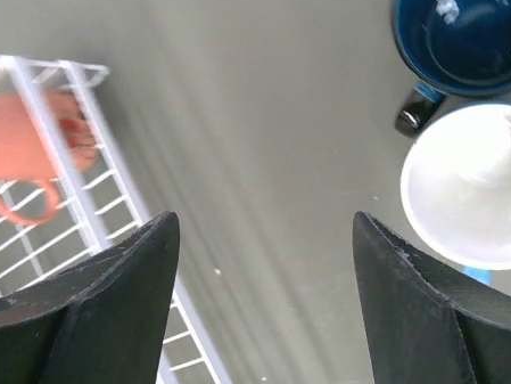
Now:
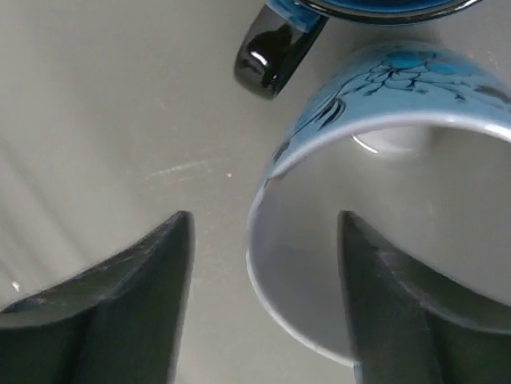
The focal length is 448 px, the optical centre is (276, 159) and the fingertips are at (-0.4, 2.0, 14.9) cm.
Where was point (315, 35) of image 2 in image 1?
[439, 105]
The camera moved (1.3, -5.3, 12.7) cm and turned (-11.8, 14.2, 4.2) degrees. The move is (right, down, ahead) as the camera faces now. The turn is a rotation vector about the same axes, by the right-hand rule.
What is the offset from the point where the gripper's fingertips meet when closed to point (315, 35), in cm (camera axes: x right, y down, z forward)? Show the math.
Same point in image 1: (439, 105)
Lens distortion: small
Without the rotation = (439, 105) rotated by (11.8, -14.2, -4.2) degrees = (318, 5)
Disparity in y = 5 - 35 = -30 px
Pixels from centre = 5 - 159 = -154 px
Depth = (focal length * move down - pixels from centre * move ahead) / disparity = (448 * (-5.3) - (-154) * 12.7) / (-30) = (-2374.4 - (-1955.8)) / (-30) = -418.6 / (-30) = 14.0 cm
Right of the camera = (x - centre x) * depth / focal length = (315 - 276) * 14.0 / 448 = 1.2 cm
Down from the camera = (y - centre y) * depth / focal length = (35 - 159) * 14.0 / 448 = -3.9 cm
Offset = (right, down, depth) - fingertips = (1.2, -3.9, 14.0) - (-0.4, 2.0, 14.9) = (1.6, -5.9, -0.9) cm
Between the fingers? no
